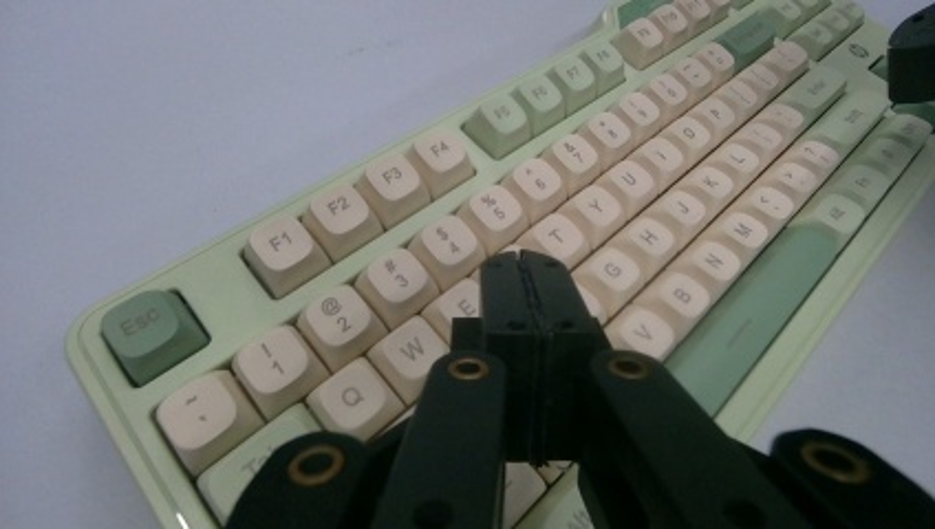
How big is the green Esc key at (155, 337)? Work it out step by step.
Physical size ≈ 1.9 cm
Edge pixels: (131, 298), (173, 365)
Size in pixels = sqrt((173 - 131)^2 + (365 - 298)^2) = 79 px
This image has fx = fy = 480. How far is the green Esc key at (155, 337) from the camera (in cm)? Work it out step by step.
Distance = focal length * physical size / size in pixels = 480 * 1.9 / 79 = 11.5 cm
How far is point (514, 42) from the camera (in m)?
0.254
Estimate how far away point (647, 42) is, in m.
0.200
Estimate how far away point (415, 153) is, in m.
0.152
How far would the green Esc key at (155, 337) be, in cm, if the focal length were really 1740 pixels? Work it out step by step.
Distance = focal length * physical size / size in pixels = 1740 * 1.9 / 79 = 41.8 cm
